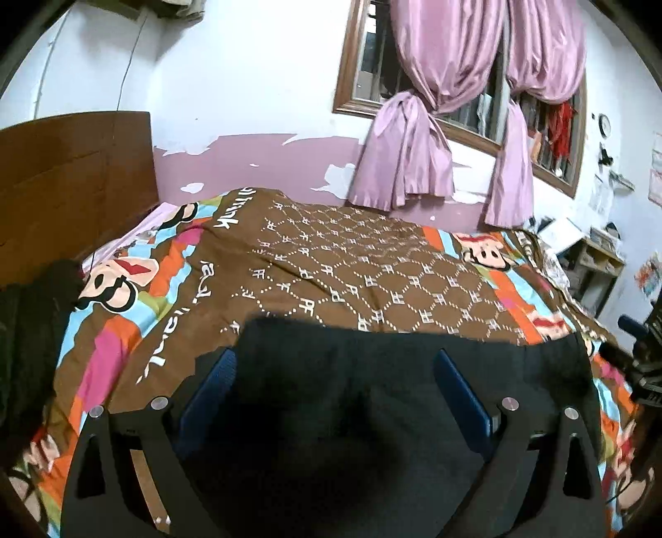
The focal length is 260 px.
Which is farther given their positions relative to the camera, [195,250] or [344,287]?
[195,250]

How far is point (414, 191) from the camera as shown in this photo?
3.413 feet

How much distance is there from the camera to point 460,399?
82 millimetres

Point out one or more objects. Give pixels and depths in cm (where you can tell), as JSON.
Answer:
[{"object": "wooden headboard", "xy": [70, 186]}, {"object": "brown patterned bedspread", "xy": [351, 265], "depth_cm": 61.8}, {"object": "large black garment", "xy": [372, 373]}]

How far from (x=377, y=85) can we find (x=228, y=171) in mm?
823

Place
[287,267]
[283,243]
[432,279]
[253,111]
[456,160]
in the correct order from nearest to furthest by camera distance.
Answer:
[287,267] → [432,279] → [283,243] → [253,111] → [456,160]

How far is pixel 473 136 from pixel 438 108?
236 millimetres

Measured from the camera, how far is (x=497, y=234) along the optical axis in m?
1.146

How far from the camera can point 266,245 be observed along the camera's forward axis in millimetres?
683

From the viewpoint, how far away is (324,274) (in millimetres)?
535

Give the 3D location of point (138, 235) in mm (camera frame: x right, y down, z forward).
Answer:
(-739, -166, 747)

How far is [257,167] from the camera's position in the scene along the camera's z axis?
104.2 cm

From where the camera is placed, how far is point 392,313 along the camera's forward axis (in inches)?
19.58

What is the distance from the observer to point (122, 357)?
309 mm

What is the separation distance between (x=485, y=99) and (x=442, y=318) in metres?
1.356

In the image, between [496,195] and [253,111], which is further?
[496,195]

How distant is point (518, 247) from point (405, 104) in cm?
89.2

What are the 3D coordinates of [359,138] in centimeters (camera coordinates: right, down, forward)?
(12.0, -63.2, 101.0)
